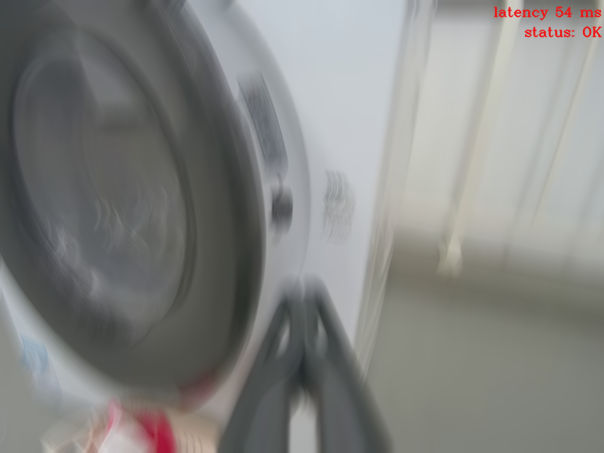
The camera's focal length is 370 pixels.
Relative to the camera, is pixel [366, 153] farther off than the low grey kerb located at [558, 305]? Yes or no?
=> no
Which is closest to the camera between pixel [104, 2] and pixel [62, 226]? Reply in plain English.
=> Pixel [104, 2] is closest.
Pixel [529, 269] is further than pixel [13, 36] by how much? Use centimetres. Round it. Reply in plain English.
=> 90 centimeters.
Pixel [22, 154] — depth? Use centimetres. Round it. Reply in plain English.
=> 48 centimeters from the camera.
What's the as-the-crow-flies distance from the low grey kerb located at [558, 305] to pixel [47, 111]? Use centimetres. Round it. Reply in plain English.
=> The distance is about 132 centimeters.
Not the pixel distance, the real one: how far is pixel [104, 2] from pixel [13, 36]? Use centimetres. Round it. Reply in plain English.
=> My estimate is 16 centimeters.
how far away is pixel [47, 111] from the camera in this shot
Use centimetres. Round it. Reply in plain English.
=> It's about 46 centimeters away.
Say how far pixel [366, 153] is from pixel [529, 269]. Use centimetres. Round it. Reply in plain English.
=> It comes to 122 centimeters.
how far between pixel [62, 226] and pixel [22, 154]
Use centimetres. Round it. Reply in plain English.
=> Straight line: 11 centimeters.
